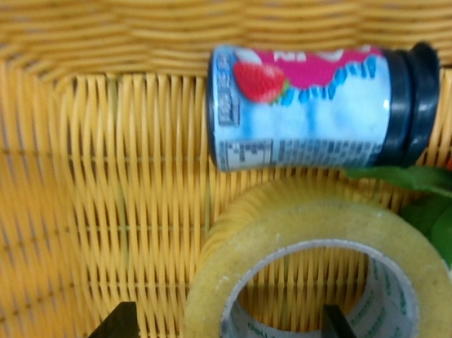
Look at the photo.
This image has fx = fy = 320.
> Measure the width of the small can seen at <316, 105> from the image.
0.042 m.
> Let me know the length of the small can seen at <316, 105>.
0.081 m.
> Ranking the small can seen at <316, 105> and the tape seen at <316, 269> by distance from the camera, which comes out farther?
The tape.
